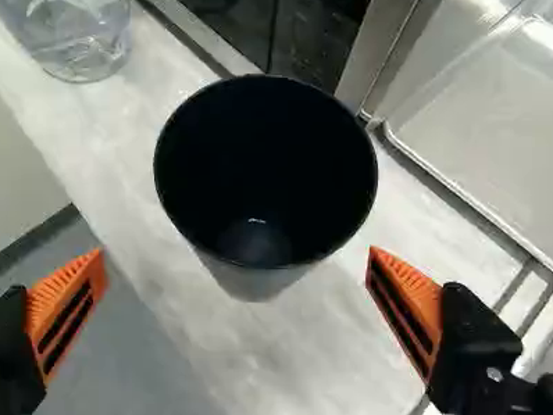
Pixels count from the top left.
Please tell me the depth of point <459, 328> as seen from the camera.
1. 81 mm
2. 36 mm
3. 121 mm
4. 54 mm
3
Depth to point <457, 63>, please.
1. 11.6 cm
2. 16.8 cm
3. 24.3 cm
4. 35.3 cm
4
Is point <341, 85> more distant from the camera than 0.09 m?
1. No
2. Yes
2
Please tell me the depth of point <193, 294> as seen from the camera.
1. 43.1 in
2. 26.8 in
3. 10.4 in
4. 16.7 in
3
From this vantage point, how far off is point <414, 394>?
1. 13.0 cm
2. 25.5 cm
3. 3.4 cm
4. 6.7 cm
2
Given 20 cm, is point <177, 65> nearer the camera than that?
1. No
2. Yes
1
